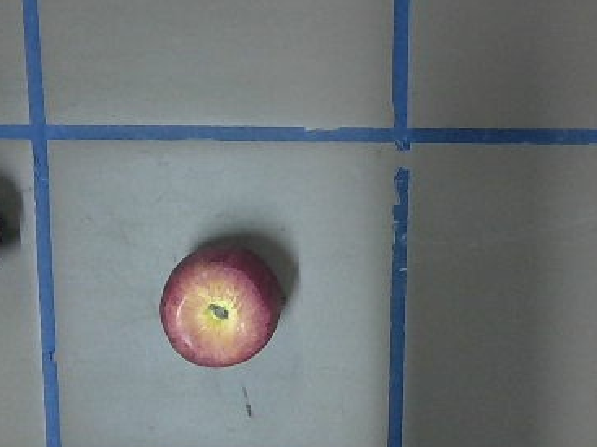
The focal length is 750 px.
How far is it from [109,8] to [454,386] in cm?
34.1

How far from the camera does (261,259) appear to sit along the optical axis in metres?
0.501

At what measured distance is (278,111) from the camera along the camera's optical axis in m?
0.493

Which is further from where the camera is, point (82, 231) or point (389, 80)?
point (82, 231)

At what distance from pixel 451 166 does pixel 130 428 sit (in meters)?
0.289

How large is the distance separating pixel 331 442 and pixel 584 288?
0.205 metres

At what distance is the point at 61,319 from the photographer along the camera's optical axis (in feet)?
1.739

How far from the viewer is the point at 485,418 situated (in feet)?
1.715

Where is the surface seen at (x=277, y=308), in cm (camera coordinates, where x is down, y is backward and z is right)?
(5.3, -47.9, -1.3)

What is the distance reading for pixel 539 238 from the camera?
0.497 metres

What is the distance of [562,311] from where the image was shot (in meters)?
0.505

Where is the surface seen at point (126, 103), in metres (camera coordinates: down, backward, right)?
(-0.079, -0.499, -0.113)

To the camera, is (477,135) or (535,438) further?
(535,438)

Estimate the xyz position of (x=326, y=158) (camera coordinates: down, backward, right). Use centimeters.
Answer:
(-4.3, -49.7, 1.8)

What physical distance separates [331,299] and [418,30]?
0.188 metres

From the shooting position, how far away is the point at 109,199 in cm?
51.2

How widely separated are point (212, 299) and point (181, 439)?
13.9cm

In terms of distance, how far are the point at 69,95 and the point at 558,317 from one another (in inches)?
14.12

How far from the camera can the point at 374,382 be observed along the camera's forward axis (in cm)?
52.4

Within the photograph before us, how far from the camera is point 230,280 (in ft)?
1.502
